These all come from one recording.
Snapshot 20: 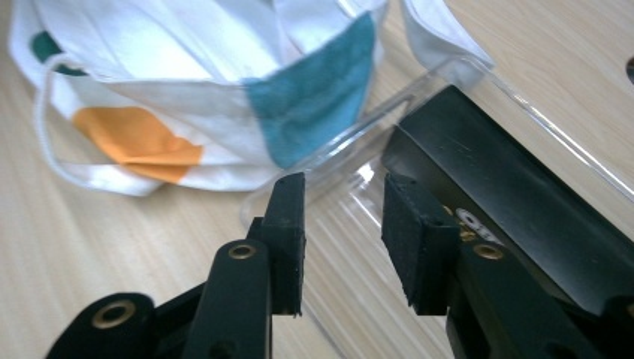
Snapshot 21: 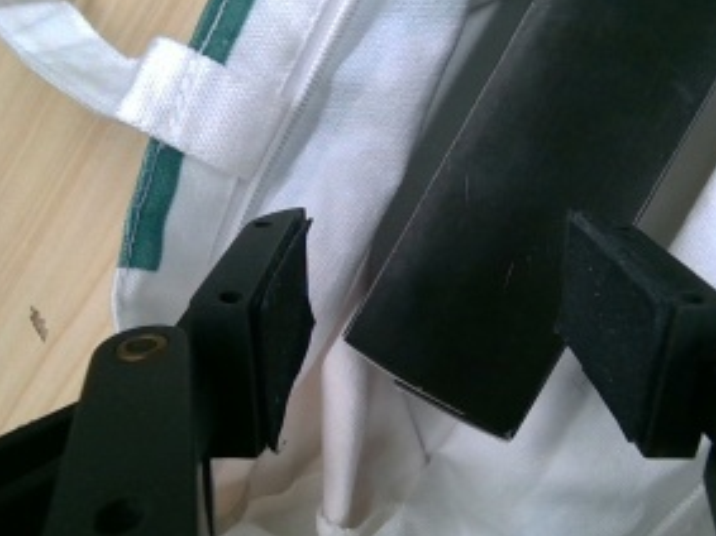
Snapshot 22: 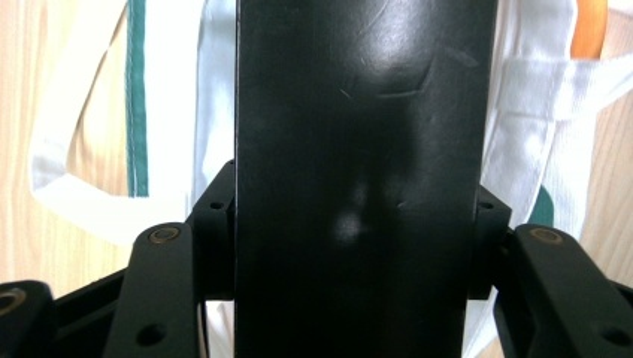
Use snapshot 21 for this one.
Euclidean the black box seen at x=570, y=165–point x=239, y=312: 9 centimetres
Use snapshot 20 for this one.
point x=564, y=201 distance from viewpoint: 17 centimetres
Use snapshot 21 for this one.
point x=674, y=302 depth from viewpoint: 7 centimetres
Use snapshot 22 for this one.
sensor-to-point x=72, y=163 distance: 27 centimetres
